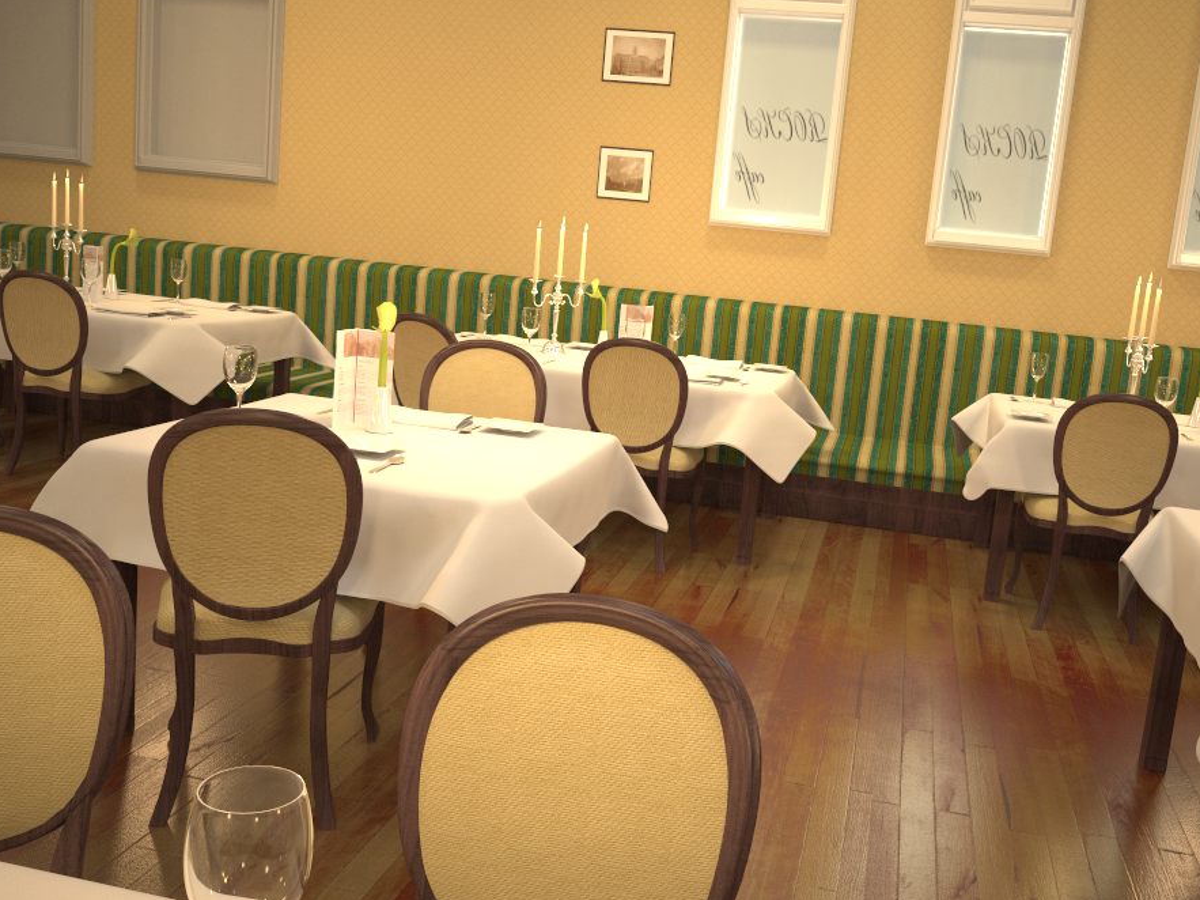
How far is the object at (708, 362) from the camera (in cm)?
587.1
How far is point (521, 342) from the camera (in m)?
6.00
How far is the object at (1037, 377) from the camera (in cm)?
559.1
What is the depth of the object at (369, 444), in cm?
310.9
